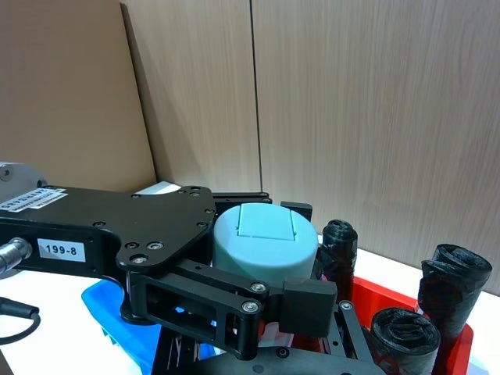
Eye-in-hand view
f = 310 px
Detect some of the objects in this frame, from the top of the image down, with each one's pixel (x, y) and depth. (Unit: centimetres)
brown cardboard box: [70, 109]; 71.1 cm
black plastic bag roll: [337, 255]; 35.5 cm
black plastic bag roll: [451, 283]; 28.8 cm
red plastic bin: [369, 298]; 39.6 cm
blue plastic bin: [103, 300]; 43.5 cm
black plastic bag roll: [405, 342]; 21.9 cm

